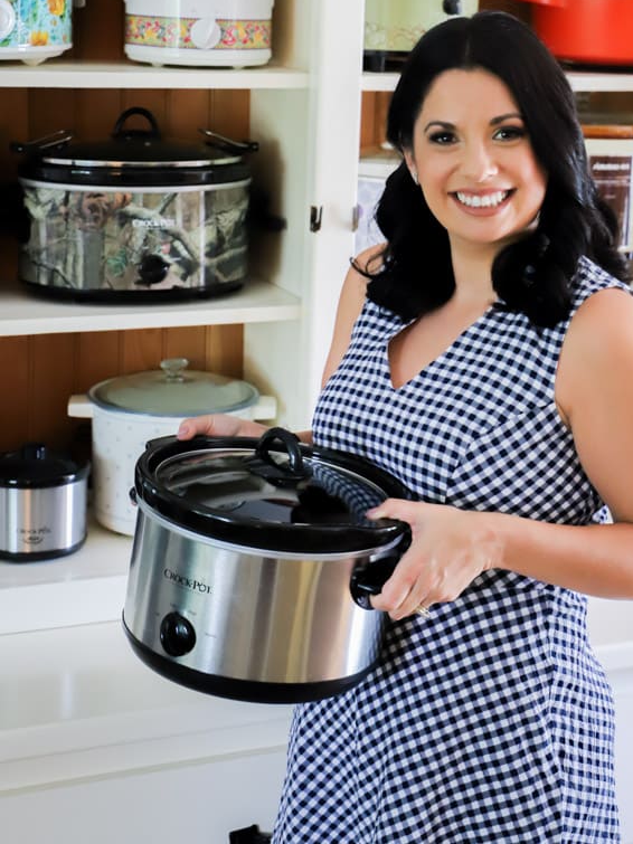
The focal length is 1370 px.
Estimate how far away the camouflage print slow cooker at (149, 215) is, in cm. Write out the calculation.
Endpoints: (20, 200), (250, 200)
Actual size ≈ 29.0 cm
Size in the image = 250 - 20 = 230 px
Depth = focal length × actual size / size in the image = 1370 × 29.0 / 230 = 172.7 cm
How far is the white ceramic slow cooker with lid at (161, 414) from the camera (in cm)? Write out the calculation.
Endpoints: (95, 520), (256, 387)
Actual size ≈ 27.7 cm
Size in the image = √((256 - 95)² + (520 - 387)²) = 209 px
Depth = focal length × actual size / size in the image = 1370 × 27.7 / 209 = 181.6 cm
